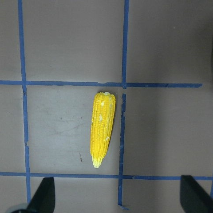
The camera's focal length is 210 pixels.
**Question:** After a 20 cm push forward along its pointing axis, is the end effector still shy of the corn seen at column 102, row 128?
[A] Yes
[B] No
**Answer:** [A] Yes

